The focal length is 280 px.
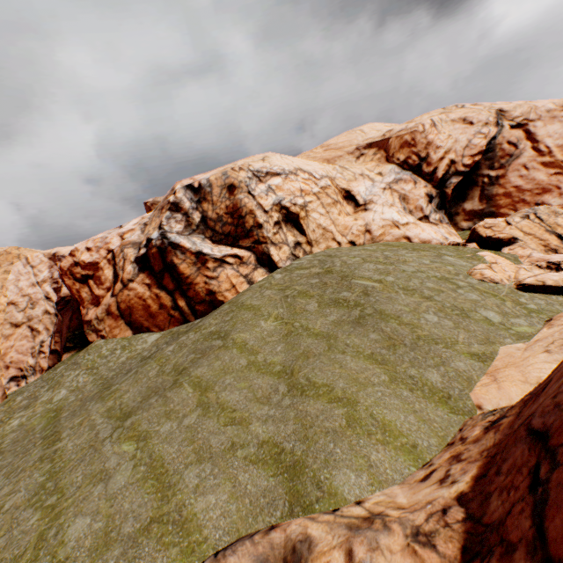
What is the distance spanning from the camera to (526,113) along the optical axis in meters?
33.4

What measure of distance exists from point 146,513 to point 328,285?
50.1 ft

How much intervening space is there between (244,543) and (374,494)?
140 inches

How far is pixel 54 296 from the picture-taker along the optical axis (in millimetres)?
53531

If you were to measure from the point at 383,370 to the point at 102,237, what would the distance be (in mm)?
31691

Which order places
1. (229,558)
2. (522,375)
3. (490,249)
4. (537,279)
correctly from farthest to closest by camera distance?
1. (490,249)
2. (537,279)
3. (522,375)
4. (229,558)

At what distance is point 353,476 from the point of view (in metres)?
8.04

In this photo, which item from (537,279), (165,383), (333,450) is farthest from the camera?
(537,279)

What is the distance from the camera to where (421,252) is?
24.2 m

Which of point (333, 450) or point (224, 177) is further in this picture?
point (224, 177)

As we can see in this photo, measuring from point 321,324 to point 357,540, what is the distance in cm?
1103

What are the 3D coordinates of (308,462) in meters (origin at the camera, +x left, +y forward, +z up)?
(-0.83, 8.76, -5.62)

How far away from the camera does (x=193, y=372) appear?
49.9 feet

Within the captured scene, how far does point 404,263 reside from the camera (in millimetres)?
21125

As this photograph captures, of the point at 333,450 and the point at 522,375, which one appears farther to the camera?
the point at 522,375

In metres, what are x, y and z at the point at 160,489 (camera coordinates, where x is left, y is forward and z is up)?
(4.01, 9.34, -6.90)

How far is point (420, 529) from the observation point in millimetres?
5281

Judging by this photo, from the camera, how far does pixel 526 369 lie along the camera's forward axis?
10.7 m

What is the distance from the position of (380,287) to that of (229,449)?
12.8 meters

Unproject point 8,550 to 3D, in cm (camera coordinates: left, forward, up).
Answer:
(876, 903, -862)

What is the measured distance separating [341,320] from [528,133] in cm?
3622

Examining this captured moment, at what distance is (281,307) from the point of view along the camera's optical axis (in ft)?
63.2

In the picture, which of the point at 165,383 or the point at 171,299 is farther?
the point at 171,299
